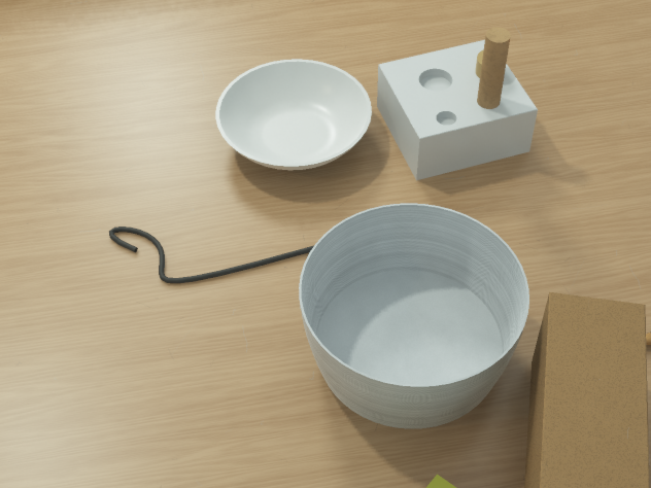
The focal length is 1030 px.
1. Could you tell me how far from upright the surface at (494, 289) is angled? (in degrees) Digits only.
10
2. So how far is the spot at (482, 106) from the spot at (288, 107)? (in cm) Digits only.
17.3
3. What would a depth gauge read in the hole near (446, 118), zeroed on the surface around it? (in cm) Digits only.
0.7
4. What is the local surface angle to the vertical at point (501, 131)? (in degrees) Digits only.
0
